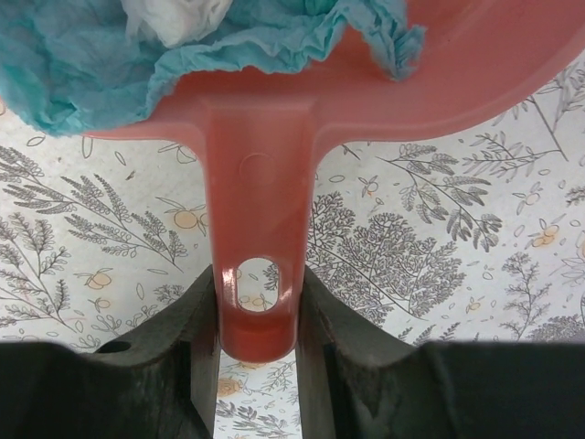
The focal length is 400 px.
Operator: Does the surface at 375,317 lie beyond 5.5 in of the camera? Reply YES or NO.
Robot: YES
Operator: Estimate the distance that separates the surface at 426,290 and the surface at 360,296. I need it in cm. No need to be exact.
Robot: Around 5 cm.
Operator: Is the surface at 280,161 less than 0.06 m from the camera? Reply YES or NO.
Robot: NO
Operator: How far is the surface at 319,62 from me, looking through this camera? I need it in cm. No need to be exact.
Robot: The surface at 319,62 sits about 9 cm away.
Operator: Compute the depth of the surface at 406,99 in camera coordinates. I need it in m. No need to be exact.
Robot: That's 0.09 m.
